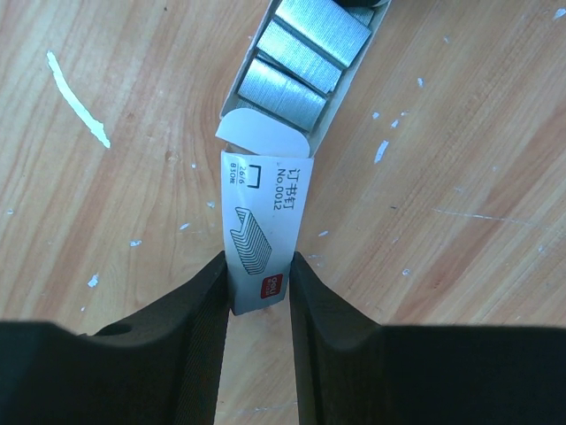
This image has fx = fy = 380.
Input: Checking: how far is pixel (x=203, y=128) from my camera right now (meters)? A rough figure will do. Return JSON.
Output: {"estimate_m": 0.13}
Input: What's the z-distance of pixel (x=55, y=175) from the camera (meters)? A rough figure will do. Return JSON.
Output: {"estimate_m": 0.14}
Input: How much extra depth does pixel (x=325, y=265) have over pixel (x=389, y=132) (meters)? A rough figure will do. Return JSON.
Output: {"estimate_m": 0.02}
